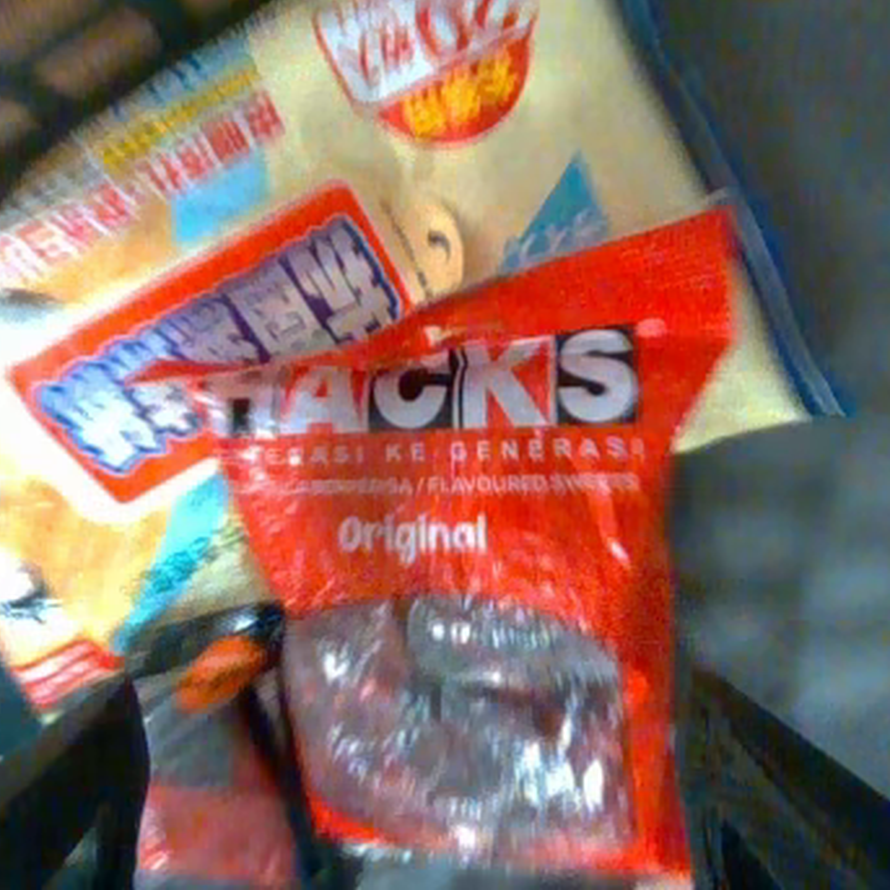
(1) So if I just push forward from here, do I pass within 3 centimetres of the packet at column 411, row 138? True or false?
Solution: False
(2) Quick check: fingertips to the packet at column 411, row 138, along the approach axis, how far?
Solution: 9.6 centimetres
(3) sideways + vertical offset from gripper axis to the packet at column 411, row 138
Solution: 0.1 centimetres left, 5.1 centimetres up
